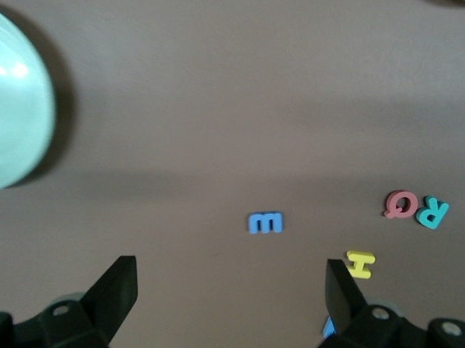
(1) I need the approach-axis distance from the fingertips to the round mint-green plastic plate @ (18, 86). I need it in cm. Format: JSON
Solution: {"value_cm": 17.5}
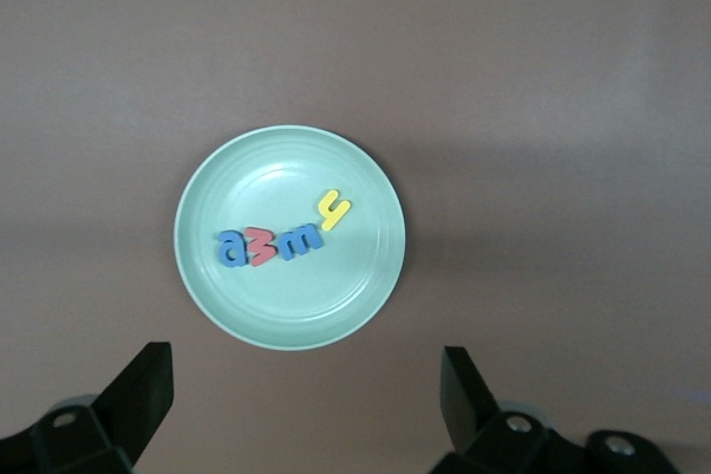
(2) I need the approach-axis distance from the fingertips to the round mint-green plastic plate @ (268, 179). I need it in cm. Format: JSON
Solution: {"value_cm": 24.9}
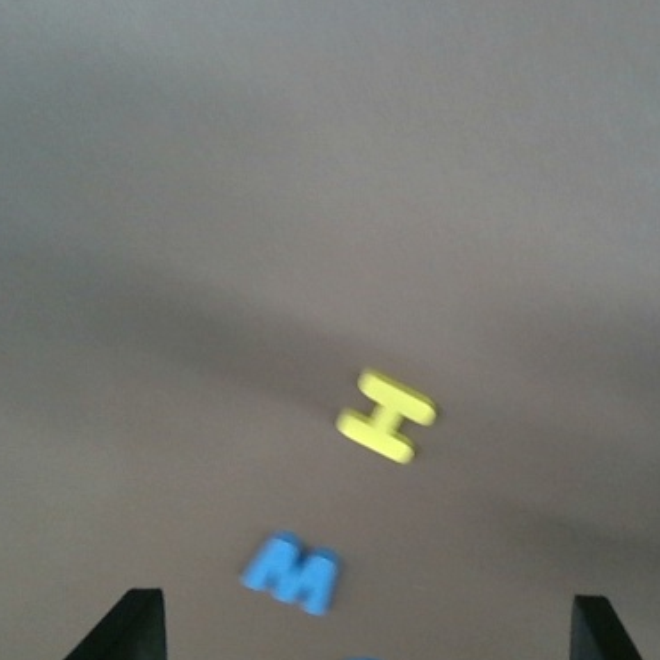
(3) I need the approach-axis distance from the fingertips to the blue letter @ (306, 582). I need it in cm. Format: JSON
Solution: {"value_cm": 14.9}
